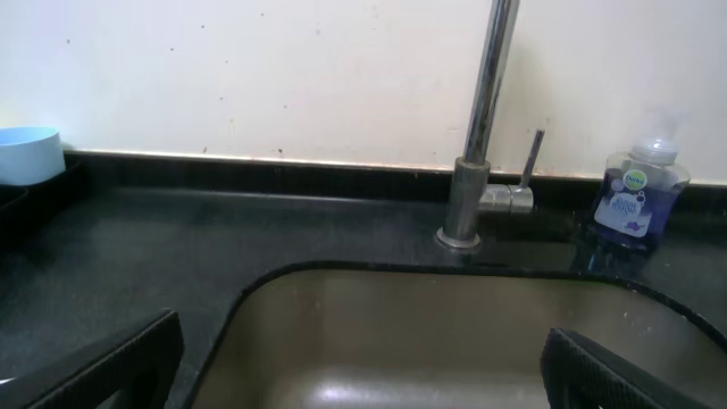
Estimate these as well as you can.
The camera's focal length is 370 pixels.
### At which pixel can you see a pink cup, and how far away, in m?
pink cup not visible

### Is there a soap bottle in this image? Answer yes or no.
yes

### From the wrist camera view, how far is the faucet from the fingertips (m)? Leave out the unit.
0.286

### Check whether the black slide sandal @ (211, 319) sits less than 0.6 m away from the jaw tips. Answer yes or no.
not in frame

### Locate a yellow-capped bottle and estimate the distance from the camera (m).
not found

